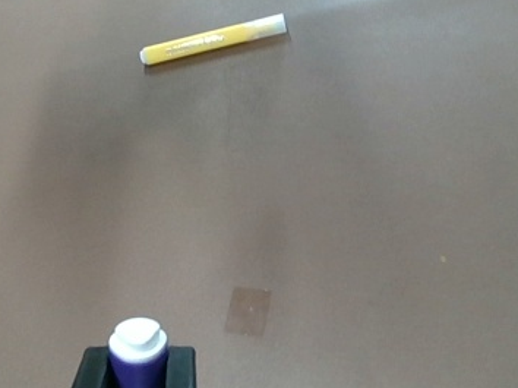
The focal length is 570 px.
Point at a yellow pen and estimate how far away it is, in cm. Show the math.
Location: (269, 27)
Edge pixels: (141, 57), (285, 22)
Apparent span = sqrt((285 - 141)^2 + (57 - 22)^2) = 148 px
Real span: about 13.1 cm
Distance = focal length * real span / apparent span = 570 * 13.1 / 148 = 50.5 cm
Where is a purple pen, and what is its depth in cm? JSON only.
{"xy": [136, 341], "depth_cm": 14.8}
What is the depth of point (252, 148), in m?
0.418
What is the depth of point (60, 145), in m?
0.486
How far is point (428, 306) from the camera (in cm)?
30.4
